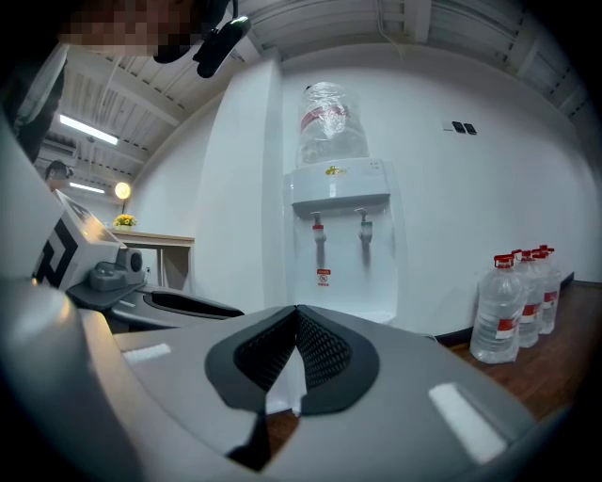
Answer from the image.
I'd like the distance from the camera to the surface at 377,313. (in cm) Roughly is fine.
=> The depth is 29 centimetres.
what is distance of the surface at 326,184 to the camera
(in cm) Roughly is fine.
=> 33 centimetres, roughly.
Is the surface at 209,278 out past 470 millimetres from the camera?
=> Yes
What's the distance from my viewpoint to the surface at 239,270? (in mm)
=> Close to 608 millimetres.
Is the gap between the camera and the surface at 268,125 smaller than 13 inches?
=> No
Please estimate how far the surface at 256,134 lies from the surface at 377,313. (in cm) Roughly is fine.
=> 95 centimetres or so.
